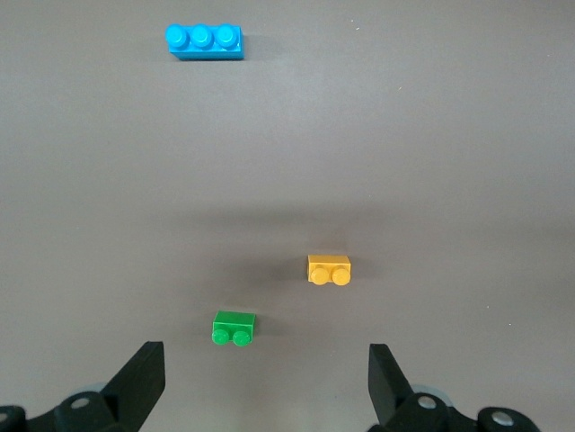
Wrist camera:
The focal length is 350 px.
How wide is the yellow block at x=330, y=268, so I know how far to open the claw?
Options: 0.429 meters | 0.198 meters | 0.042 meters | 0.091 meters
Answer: 0.042 meters
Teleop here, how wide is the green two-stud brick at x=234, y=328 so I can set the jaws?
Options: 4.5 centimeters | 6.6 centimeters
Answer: 6.6 centimeters
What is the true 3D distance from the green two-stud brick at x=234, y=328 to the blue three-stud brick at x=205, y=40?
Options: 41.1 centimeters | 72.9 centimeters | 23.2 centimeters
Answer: 41.1 centimeters
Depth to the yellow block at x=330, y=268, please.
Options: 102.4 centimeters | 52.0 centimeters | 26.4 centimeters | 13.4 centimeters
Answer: 52.0 centimeters
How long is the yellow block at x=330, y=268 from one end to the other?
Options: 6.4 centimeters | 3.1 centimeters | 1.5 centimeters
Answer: 6.4 centimeters
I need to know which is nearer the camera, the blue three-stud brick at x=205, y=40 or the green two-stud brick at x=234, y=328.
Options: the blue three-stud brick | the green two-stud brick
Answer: the blue three-stud brick
